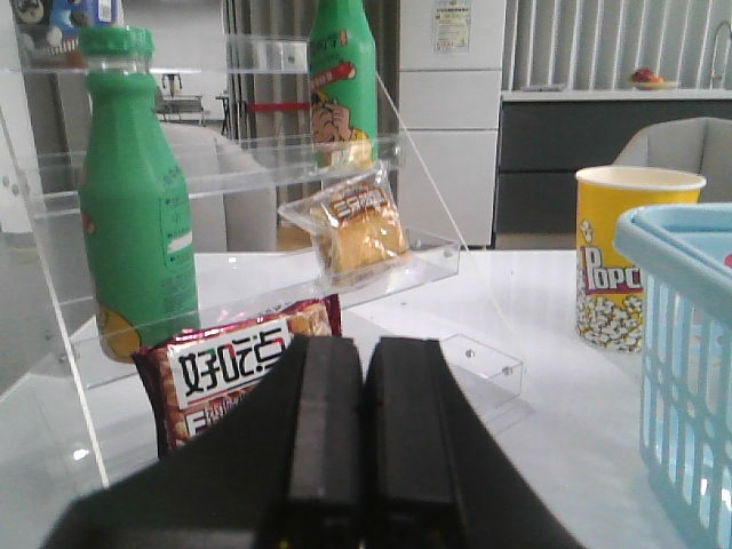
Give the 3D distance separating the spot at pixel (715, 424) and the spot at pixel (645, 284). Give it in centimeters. 10 centimeters
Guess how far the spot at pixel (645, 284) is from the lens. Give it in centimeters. 38 centimeters
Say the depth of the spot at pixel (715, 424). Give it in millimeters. 304 millimeters
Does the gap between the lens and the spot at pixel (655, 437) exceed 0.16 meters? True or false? true
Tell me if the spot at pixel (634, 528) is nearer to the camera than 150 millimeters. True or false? false
